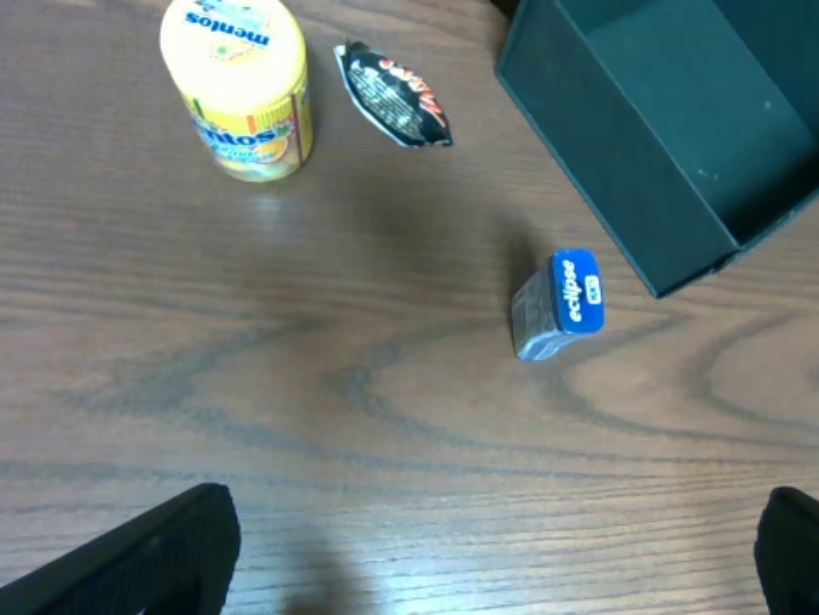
To keep the lid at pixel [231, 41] in the shot while discarding one half, left or right, which half goes?
Answer: right
Would sliding the black snack packet at pixel [390, 93] leftward in the image start closing the horizontal gap to the lid?
Answer: yes
